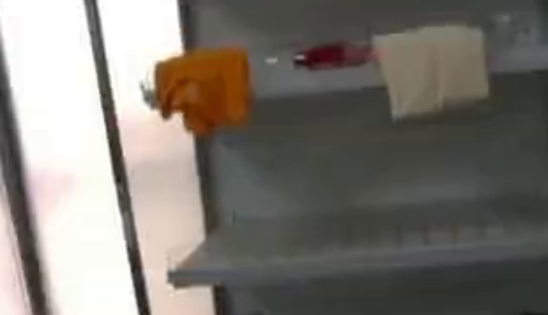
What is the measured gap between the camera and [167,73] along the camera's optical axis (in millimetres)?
1182

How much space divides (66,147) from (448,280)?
121.7 centimetres

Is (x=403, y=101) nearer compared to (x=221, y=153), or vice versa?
(x=403, y=101)

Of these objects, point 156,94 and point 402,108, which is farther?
point 156,94

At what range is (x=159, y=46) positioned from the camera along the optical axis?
178.5 cm

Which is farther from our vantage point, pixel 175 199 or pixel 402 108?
pixel 175 199

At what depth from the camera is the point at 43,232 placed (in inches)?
77.39

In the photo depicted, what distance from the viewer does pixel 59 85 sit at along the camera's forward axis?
1.898m

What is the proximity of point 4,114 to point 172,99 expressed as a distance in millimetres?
986

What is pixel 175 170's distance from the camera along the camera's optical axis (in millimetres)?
1816

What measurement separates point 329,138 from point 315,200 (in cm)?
16.5

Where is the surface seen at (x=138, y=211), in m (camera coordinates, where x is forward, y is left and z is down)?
(1.862, 0.403, 0.167)

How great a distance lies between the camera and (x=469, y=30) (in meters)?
1.073

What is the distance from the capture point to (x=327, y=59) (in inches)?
48.70

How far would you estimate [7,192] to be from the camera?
195.2 centimetres

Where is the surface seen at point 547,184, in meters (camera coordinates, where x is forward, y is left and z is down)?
(1.399, -0.692, 0.067)

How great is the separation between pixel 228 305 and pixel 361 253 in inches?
21.71

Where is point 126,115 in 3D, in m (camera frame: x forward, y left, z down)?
(1.835, 0.426, -0.119)

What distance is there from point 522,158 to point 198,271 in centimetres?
83.2

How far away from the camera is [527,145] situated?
1.402 metres

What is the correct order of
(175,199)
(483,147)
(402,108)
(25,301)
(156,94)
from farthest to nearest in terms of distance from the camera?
(25,301)
(175,199)
(483,147)
(156,94)
(402,108)

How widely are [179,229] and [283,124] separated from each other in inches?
21.26

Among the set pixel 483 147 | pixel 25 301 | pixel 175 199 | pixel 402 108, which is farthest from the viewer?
pixel 25 301
